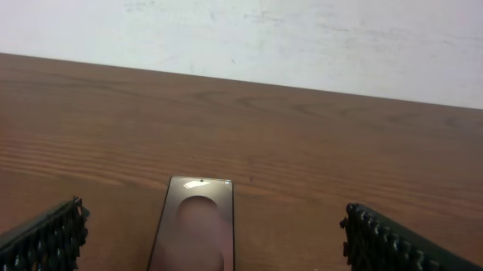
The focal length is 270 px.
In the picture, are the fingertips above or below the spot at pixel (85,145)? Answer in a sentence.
In the picture, the fingertips are below the spot at pixel (85,145).

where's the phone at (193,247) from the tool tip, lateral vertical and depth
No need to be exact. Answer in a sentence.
It needs 25 millimeters left, 150 millimeters down and 108 millimeters forward.

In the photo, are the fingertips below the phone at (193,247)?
No.

